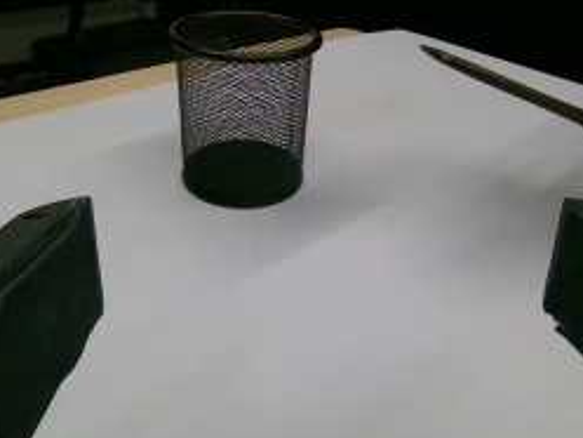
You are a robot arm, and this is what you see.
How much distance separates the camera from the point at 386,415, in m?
0.211 m
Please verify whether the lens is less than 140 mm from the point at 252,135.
no
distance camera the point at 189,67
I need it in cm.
28.3 cm
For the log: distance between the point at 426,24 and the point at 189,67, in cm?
129.7 cm
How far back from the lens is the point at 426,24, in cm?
141.8 cm
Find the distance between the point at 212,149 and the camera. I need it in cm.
30.5 cm
